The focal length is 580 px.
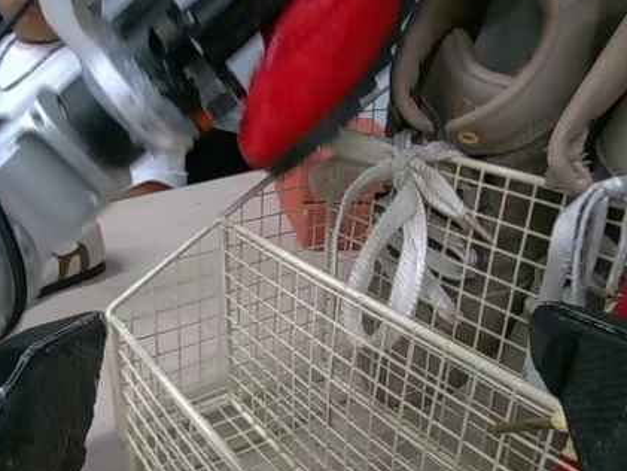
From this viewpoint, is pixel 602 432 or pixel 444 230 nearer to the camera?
pixel 602 432

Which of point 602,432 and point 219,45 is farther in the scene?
point 219,45

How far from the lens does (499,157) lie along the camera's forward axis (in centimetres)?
23.8

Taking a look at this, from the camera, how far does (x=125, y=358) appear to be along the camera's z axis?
24.3 cm

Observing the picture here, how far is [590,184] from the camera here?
0.201 metres

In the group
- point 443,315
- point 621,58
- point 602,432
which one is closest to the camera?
point 602,432

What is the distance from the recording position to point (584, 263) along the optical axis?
0.198m

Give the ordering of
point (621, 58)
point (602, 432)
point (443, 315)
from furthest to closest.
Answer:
1. point (443, 315)
2. point (621, 58)
3. point (602, 432)

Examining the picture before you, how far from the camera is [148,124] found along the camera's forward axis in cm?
23.2

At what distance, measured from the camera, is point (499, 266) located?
25.4 cm

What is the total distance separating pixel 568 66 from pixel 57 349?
198 millimetres

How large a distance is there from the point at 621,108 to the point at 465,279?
9.6 cm

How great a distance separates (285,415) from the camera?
0.346 m

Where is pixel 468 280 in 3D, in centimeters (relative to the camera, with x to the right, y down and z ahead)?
(6.9, 2.1, 26.7)

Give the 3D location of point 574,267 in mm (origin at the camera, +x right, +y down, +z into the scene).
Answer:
(86, 11, 198)

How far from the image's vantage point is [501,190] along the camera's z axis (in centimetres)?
23.8

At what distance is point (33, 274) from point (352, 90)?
150 millimetres

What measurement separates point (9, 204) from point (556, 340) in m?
0.210

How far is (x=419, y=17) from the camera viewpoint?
0.249 meters

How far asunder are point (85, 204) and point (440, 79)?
0.161 m

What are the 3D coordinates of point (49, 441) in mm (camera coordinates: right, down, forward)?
(-35, 27, 73)

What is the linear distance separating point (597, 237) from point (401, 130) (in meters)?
0.105

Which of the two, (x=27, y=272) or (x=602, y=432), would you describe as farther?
(x=27, y=272)
